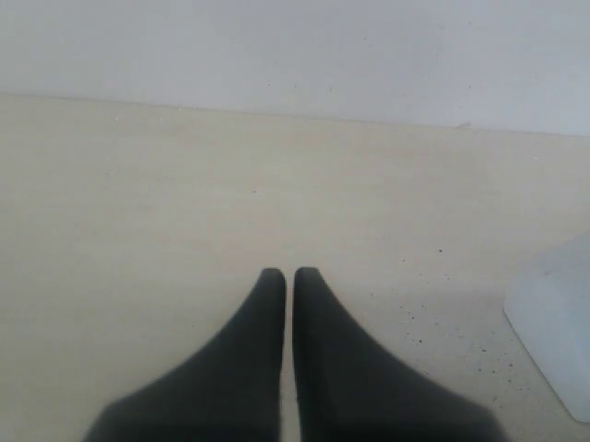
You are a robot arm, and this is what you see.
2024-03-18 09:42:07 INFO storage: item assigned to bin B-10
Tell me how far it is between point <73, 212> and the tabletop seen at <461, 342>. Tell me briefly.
Roughly 36.2 cm.
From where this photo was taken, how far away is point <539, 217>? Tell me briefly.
Roughly 51.4 cm.
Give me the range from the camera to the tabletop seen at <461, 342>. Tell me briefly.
35.2 cm or so.
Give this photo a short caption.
Dark gripper over a pale surface
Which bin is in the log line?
The log line gives bin B-10.
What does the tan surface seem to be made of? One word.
Wood
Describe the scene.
Two dark, blurry gripper fingers point up from the bottom edge over a mostly bare, pale tan surface with a few small specks. A whitish object is partly visible at the right edge. A pale, plain backdrop runs along the top.
